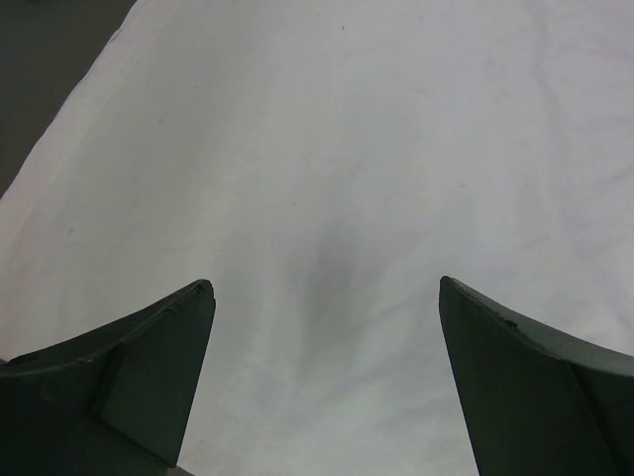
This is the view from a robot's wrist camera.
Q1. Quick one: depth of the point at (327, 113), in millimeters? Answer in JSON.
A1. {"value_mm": 249}

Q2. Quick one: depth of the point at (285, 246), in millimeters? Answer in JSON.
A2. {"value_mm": 235}

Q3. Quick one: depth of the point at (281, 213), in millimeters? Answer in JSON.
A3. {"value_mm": 238}

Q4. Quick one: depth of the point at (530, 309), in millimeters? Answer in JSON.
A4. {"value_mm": 231}

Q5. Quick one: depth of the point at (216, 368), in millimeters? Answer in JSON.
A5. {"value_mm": 224}

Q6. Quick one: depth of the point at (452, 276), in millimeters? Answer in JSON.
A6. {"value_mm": 234}

